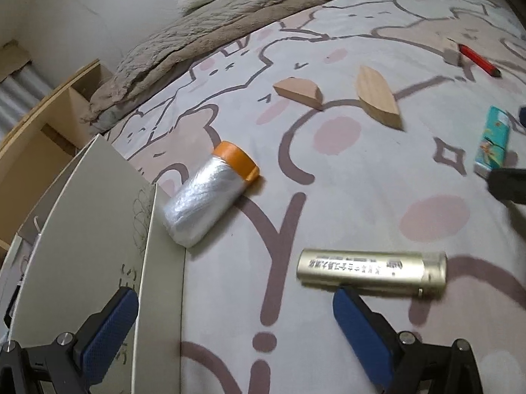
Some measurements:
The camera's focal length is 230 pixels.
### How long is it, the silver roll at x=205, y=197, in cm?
approximately 6.9 centimeters

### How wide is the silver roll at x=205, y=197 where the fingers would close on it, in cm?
approximately 3.9 centimeters

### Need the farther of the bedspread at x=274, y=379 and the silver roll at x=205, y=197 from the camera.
the silver roll

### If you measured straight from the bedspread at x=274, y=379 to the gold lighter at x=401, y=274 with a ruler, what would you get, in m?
approximately 0.082 meters

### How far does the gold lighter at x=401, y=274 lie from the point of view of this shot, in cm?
approximately 8.6 centimeters

